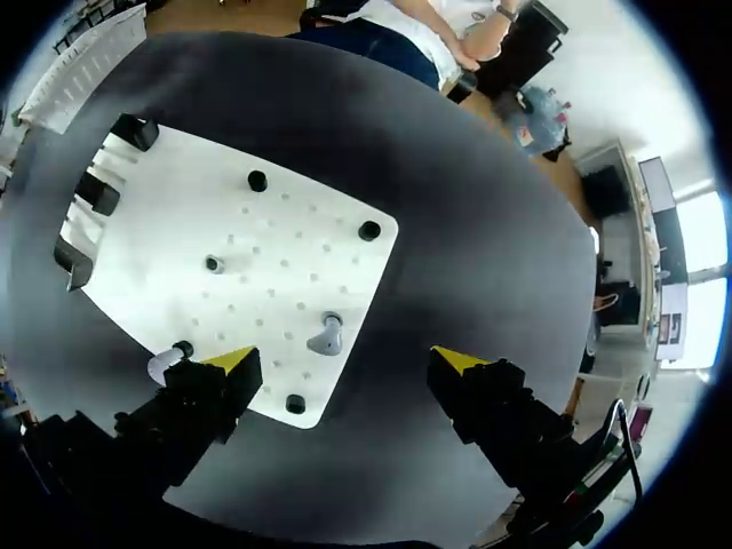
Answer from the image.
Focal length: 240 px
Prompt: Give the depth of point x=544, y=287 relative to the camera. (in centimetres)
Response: 20.7cm

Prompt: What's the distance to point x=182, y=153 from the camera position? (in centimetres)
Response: 13.7cm

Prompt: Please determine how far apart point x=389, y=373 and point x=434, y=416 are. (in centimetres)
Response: 6.2cm

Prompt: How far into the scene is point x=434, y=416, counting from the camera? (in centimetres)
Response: 16.2cm

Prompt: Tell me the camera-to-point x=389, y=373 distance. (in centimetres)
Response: 15.8cm

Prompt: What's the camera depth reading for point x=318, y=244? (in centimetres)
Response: 15.2cm

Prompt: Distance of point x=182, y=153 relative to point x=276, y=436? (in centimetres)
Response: 22.1cm

